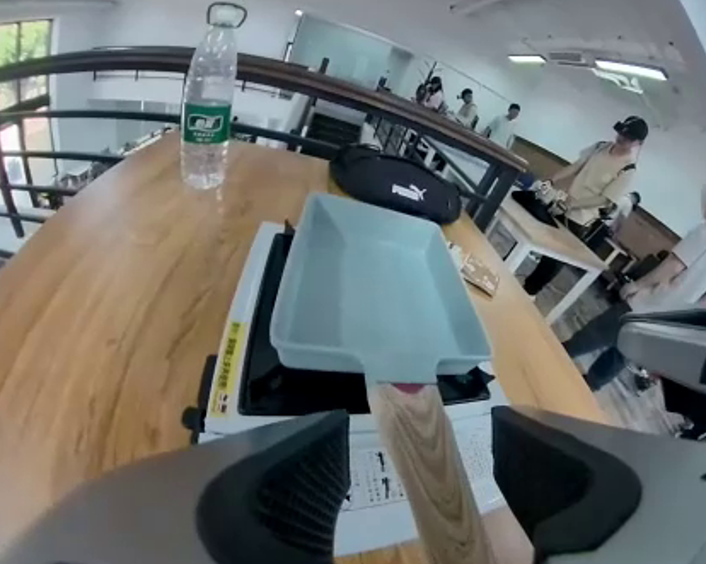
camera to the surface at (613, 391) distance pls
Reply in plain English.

1.32 metres, roughly.

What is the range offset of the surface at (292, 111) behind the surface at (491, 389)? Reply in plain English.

I'd say 3.92 metres.

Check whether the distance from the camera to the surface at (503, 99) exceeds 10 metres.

no

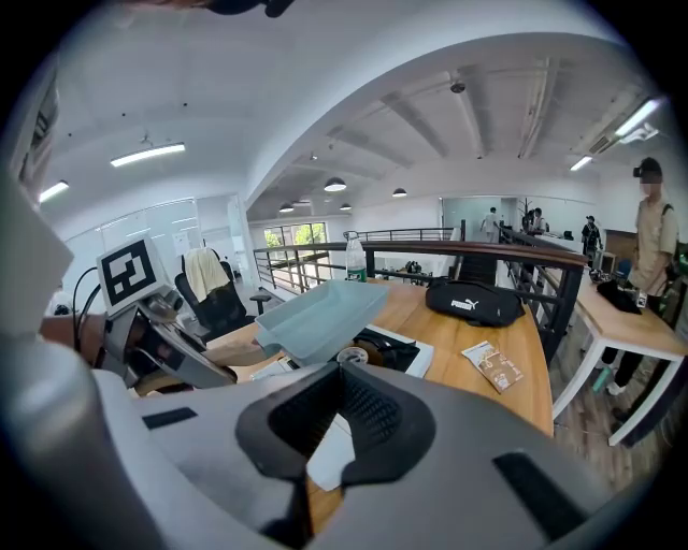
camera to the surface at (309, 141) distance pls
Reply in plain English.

1.38 metres, roughly.

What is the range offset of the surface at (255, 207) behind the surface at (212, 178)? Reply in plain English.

I'd say 2.33 metres.

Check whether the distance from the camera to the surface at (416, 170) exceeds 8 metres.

no

